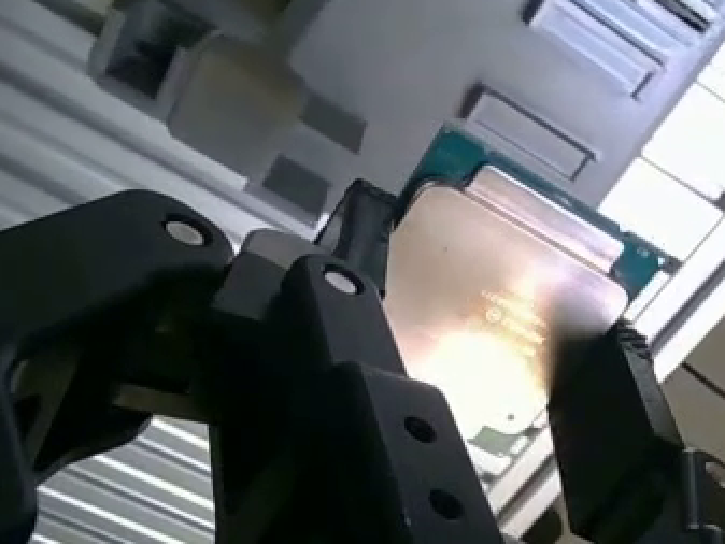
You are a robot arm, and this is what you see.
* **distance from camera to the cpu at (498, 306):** 14.2 cm.
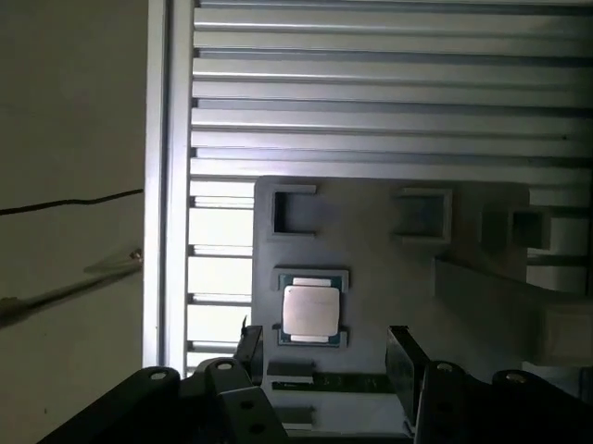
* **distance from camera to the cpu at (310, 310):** 27.5 cm.
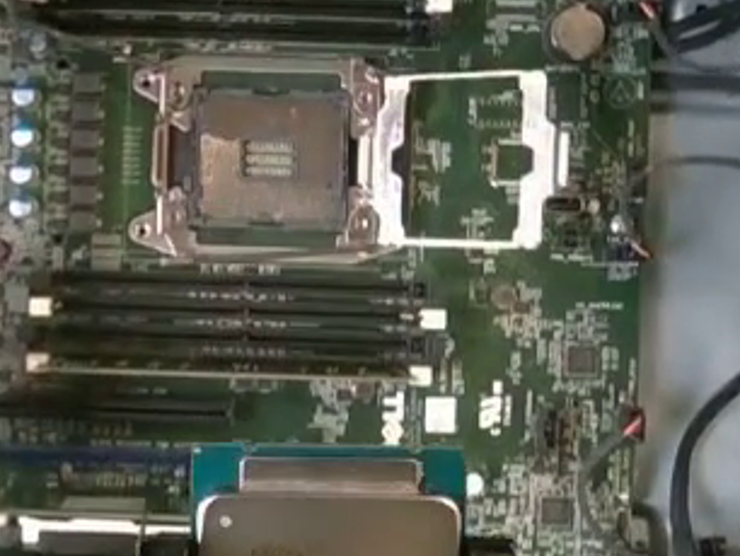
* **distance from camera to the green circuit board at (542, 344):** 37.6 cm.
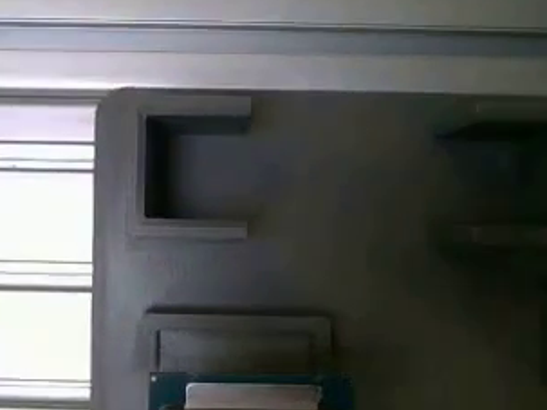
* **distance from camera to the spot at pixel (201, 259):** 22.6 cm.
